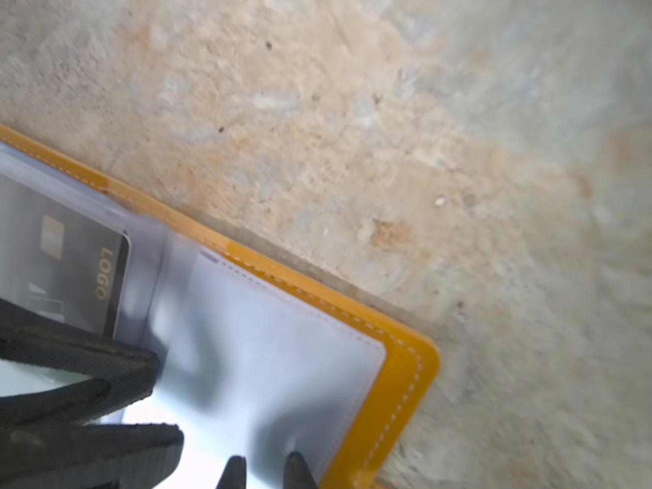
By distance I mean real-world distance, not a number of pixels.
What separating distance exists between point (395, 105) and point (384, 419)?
7.3cm

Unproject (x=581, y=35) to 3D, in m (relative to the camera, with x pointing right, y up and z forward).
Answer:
(0.046, 0.036, 0.078)

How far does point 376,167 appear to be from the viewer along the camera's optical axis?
8.6 cm

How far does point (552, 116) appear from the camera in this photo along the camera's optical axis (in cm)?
8.0

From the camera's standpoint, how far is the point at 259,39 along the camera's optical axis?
0.287 ft

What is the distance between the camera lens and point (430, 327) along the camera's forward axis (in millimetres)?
89

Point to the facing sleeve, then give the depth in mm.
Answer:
[265,352], 95 mm

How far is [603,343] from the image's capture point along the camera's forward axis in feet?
0.272

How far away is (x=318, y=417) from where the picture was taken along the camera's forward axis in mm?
94

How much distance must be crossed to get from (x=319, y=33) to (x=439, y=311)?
0.068 metres

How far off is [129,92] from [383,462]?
0.402 ft

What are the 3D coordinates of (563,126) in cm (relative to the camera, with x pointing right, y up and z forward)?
(4.6, 2.1, 8.0)

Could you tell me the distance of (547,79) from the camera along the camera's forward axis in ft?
0.261

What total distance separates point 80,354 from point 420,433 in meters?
0.089

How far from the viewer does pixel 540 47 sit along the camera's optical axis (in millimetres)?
79
